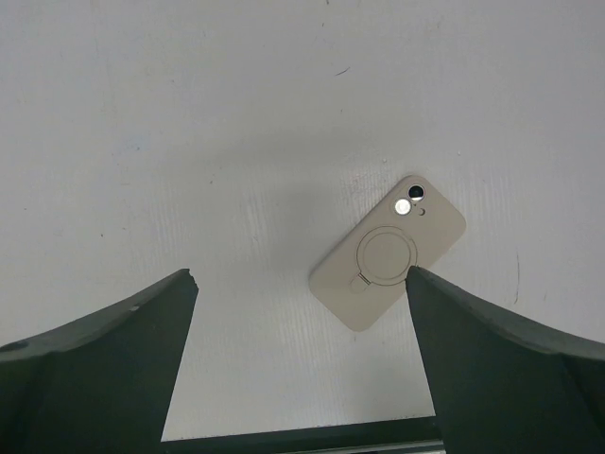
The depth at the black rail at (302, 440) is 0.375 meters.
The estimated distance from the black rail at (302, 440) to the spot at pixel (430, 78) is 0.374 meters.
Straight-line distance, the spot at pixel (15, 316) to the beige phone case at (388, 253): 0.379 meters.
From the spot at pixel (306, 163) to the spot at pixel (287, 195) it is 0.035 meters.
The beige phone case at (388, 253) has a depth from the camera of 0.345 meters.
Looking through the camera, the spot at pixel (563, 427) is about 0.063 meters away.
